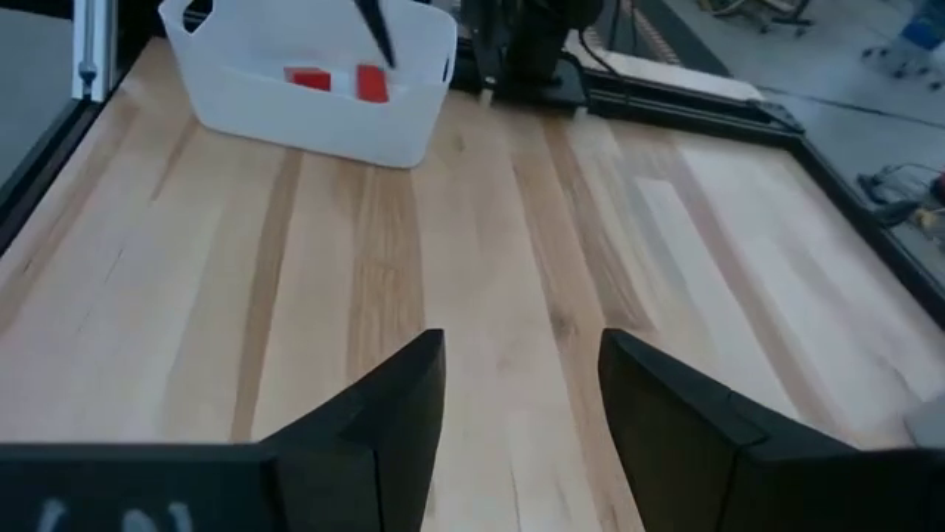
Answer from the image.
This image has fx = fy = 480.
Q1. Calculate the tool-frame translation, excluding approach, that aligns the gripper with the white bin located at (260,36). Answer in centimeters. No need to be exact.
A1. 20 left, then 10 up

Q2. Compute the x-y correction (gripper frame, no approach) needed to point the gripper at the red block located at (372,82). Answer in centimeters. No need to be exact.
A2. 11 left, then 6 up

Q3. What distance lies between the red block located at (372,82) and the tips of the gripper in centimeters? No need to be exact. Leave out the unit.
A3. 39

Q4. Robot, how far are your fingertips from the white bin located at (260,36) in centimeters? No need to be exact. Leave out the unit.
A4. 43

